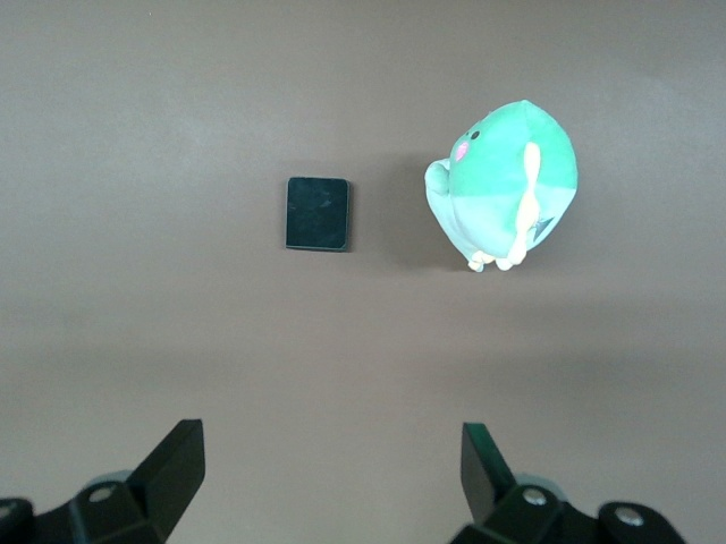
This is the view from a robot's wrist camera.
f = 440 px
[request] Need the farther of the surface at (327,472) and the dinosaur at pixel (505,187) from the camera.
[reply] surface at (327,472)
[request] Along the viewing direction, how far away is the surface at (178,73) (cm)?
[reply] 50.4
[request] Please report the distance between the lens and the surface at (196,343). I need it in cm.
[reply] 55.4
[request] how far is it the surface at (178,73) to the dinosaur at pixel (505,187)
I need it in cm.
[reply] 40.0
